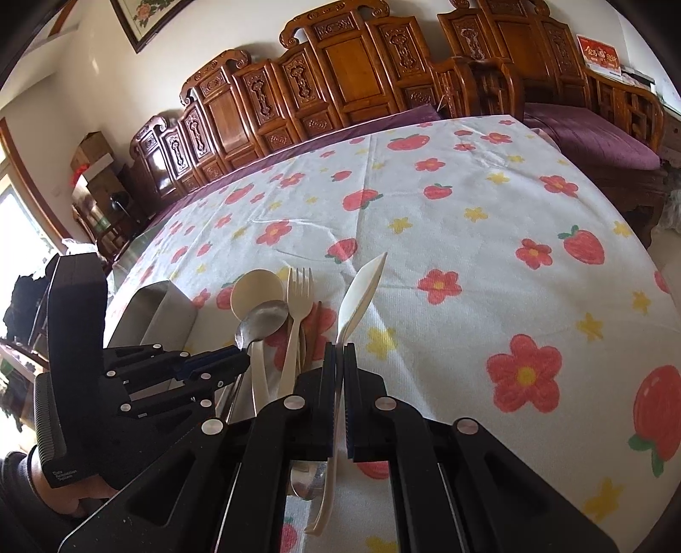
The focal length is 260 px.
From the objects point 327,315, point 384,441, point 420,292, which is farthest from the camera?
point 327,315

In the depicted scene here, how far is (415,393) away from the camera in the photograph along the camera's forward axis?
15.4cm

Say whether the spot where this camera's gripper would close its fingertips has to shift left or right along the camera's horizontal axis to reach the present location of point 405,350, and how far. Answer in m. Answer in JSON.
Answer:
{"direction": "right", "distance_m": 0.046}

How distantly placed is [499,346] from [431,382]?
2.09 inches

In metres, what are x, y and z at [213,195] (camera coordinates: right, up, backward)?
(-0.358, 0.261, -0.654)

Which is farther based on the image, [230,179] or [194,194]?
[194,194]

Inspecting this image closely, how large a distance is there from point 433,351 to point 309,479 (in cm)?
11.7

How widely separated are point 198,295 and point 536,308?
38.5 cm

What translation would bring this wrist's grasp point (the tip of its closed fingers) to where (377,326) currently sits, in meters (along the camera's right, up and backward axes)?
(0.029, 0.006, -0.069)

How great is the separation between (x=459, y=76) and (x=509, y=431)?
0.676m

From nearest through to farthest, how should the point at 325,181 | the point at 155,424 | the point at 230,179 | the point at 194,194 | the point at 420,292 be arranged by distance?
the point at 155,424 → the point at 420,292 → the point at 325,181 → the point at 230,179 → the point at 194,194

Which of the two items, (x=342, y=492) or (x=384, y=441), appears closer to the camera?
(x=384, y=441)

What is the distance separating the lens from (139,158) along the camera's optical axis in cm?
134.9

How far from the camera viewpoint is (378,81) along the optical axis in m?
0.865

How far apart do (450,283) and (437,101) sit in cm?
108.9

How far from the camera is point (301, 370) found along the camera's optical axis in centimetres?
19.4

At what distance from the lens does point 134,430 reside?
0.086 m

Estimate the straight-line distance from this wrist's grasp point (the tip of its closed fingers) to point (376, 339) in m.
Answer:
0.068

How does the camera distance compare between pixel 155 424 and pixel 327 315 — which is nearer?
pixel 155 424

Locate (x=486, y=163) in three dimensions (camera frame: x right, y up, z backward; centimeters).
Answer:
(20.3, 17.1, -29.1)

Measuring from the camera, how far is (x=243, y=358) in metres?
0.191

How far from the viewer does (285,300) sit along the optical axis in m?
0.240

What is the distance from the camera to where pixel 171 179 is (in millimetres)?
1422

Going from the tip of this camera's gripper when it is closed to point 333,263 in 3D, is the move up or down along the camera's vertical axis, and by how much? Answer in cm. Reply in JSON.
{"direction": "up", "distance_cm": 6.1}

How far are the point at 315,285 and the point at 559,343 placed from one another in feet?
0.714

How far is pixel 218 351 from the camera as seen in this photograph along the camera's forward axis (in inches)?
7.45

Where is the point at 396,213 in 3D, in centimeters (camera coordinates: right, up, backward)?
(6.5, 8.3, -28.2)
